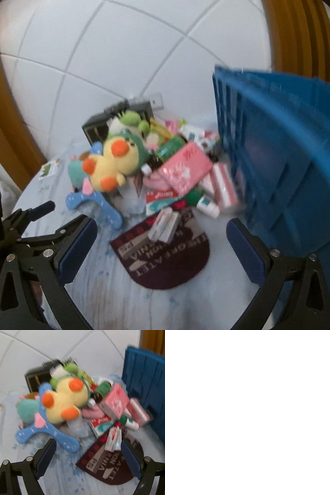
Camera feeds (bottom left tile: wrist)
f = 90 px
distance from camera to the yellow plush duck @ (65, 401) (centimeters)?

26.2

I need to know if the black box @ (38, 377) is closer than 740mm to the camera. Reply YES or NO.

YES.

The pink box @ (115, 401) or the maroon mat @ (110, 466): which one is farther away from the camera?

pink box

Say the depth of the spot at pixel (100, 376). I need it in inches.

29.1

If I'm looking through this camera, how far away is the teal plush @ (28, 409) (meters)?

0.287

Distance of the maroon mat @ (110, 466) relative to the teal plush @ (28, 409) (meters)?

0.328

